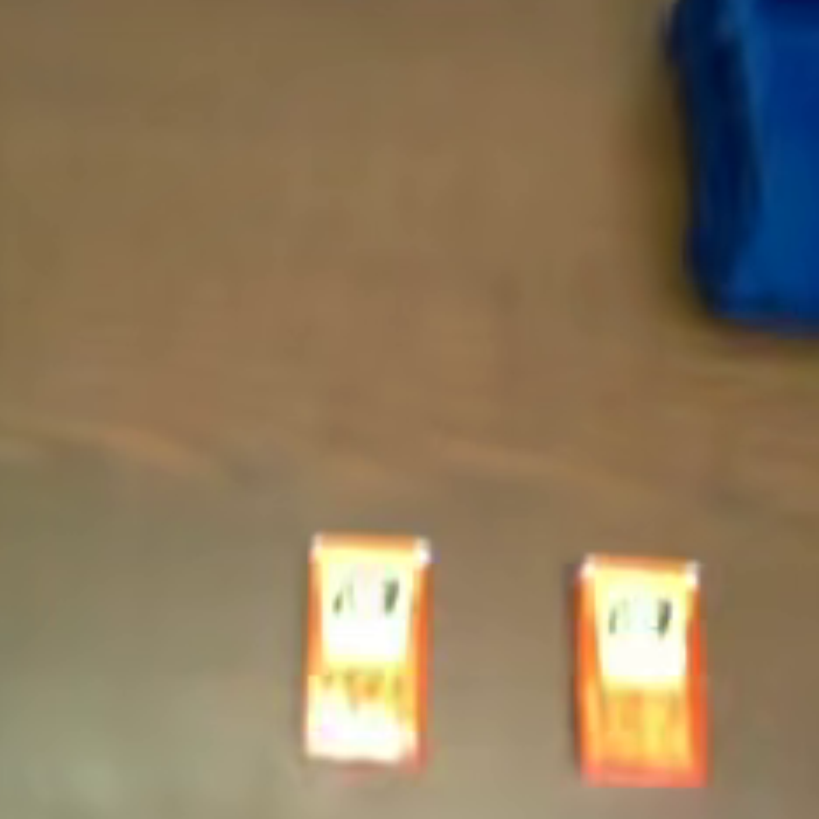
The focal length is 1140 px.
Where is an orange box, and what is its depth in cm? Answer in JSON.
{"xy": [645, 680], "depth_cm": 34.9}
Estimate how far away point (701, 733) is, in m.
0.344
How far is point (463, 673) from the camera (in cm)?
35.5
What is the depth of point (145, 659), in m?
0.355
